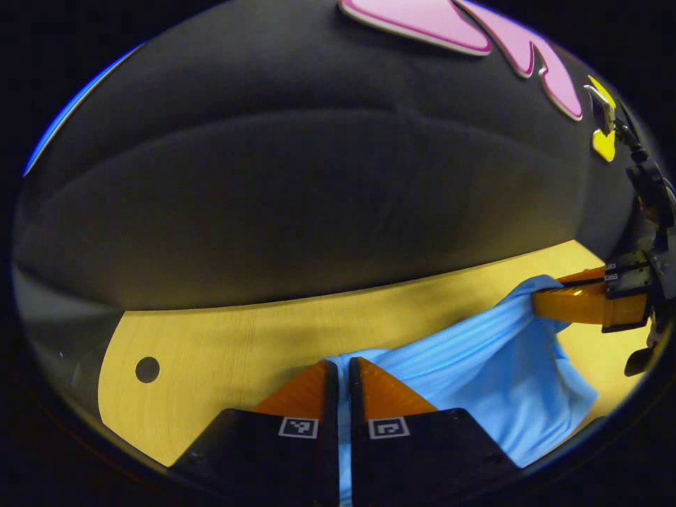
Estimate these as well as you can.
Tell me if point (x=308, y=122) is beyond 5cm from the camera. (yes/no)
Yes.
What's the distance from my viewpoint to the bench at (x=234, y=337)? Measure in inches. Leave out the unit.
9
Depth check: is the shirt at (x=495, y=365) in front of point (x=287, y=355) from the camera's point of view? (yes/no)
Yes.
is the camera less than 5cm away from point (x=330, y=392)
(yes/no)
No.
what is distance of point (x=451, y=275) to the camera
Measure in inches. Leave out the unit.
12
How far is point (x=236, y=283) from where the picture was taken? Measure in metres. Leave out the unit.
0.22
